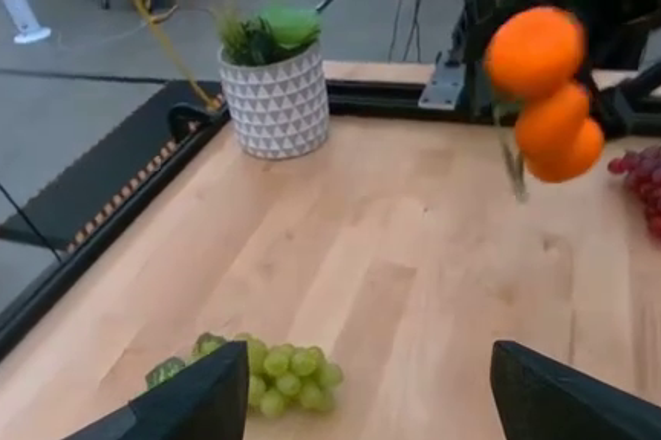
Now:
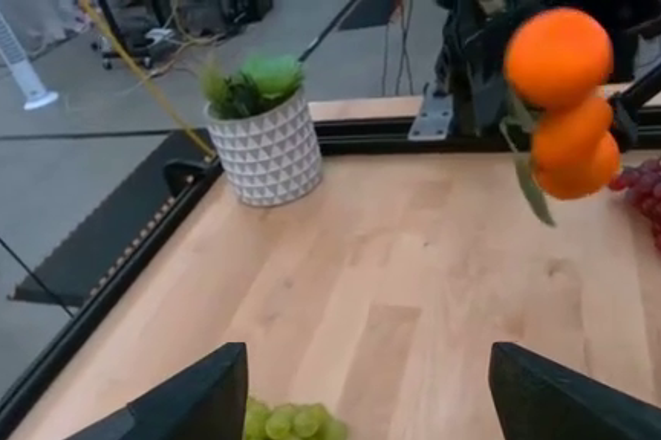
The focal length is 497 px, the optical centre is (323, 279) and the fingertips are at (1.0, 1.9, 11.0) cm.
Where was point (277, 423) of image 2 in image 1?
[276, 361]
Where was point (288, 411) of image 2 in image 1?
[286, 351]
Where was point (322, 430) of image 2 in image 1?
[318, 370]
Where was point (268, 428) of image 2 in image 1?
[267, 365]
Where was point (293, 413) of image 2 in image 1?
[291, 352]
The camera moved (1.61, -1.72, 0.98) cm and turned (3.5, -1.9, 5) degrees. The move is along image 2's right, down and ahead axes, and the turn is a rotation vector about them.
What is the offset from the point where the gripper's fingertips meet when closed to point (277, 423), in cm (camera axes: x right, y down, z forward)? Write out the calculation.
Same point in image 1: (276, 361)
Lens distortion: small
Without the rotation = (276, 361) rotated by (-3.5, 1.9, -5) degrees = (301, 395)
Disparity in y = 395 − 423 = -28 px
Pixels from centre = 395 − 279 = 116 px
Depth = (focal length × move down − pixels from centre × move ahead) / disparity = (497 × (-1.72) − 116 × 0.98) / (-28) = (-854.84 − 113.68) / (-28) = -968.52 / (-28) = 34.6 cm
Right of the camera = (x − centre x) × depth / focal length = (277 − 323) × 34.6 / 497 = -3.2 cm
Down from the camera = (y − centre y) × depth / focal length = (423 − 279) × 34.6 / 497 = 10.0 cm
Offset = (right, down, depth) − fingertips = (-3.2, 10.0, 34.6) − (1.0, 1.9, 11.0) = (-4.2, 8.1, 23.6) cm
Between the fingers? no
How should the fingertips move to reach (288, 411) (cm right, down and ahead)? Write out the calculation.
Same point in image 1: (286, 351)
Lens distortion: small
Without the rotation = (286, 351) rotated by (-3.5, 1.9, -5) degrees = (310, 384)
Disparity in y = 384 − 411 = -27 px
Pixels from centre = 384 − 279 = 105 px
Depth = (focal length × move down − pixels from centre × move ahead) / disparity = (497 × (-1.72) − 105 × 0.98) / (-27) = (-854.84 − 102.9) / (-27) = -957.74 / (-27) = 35.5 cm
Right of the camera = (x − centre x) × depth / focal length = (288 − 323) × 35.5 / 497 = -2.5 cm
Down from the camera = (y − centre y) × depth / focal length = (411 − 279) × 35.5 / 497 = 9.4 cm
Offset = (right, down, depth) − fingertips = (-2.5, 9.4, 35.5) − (1.0, 1.9, 11.0) = (-3.5, 7.5, 24.5) cm
Between the fingers? no
